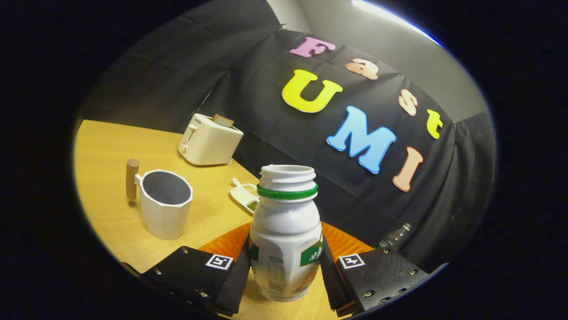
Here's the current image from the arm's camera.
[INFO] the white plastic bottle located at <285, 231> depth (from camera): 8.2 cm
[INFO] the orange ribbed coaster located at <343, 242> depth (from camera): 9.3 cm
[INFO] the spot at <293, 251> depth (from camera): 8.0 cm
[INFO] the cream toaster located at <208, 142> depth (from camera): 41.5 cm
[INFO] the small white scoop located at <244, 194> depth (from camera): 43.3 cm
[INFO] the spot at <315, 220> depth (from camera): 9.3 cm
